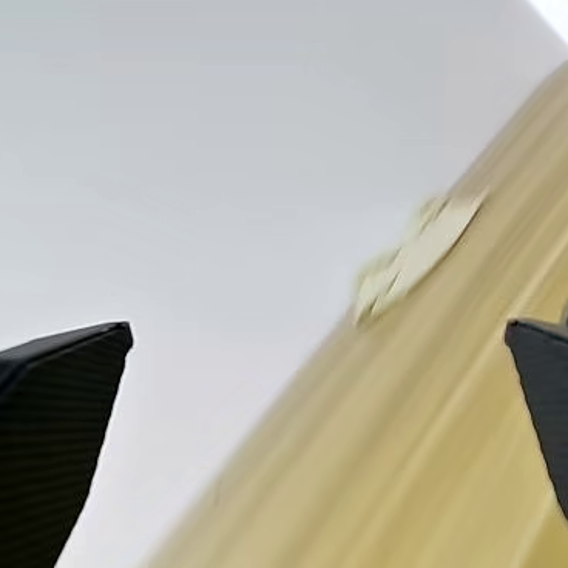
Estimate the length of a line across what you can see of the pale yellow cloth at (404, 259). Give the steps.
True size ≈ 22.4 cm
Endpoints: (353, 313), (465, 198)
Size in pixels = √((465 − 353)² + (313 − 198)²) = 161 px
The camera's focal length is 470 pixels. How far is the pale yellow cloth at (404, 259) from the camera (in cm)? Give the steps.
Depth = focal length × true size / size in pixels = 470 × 22.4 / 161 = 65.4 cm
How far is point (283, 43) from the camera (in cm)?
69.7
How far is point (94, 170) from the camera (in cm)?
60.1
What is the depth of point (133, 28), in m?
0.637
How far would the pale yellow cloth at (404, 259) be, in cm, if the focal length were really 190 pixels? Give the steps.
Depth = focal length × true size / size in pixels = 190 × 22.4 / 161 = 26.4 cm
